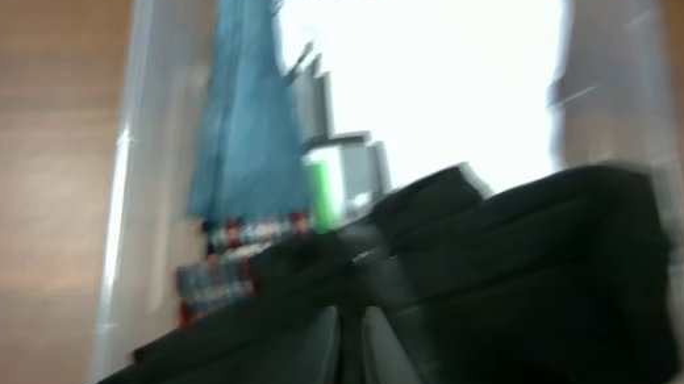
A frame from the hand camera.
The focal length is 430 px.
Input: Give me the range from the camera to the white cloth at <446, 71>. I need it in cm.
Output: Roughly 22.8 centimeters
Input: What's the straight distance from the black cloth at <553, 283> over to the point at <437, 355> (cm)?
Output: Roughly 6.1 centimeters
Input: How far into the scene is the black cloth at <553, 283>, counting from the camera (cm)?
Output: Roughly 18.7 centimeters
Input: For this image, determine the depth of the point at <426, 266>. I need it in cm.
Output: Roughly 18.4 centimeters
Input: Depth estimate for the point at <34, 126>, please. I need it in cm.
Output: Roughly 33.1 centimeters
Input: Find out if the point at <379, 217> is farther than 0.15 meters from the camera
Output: Yes
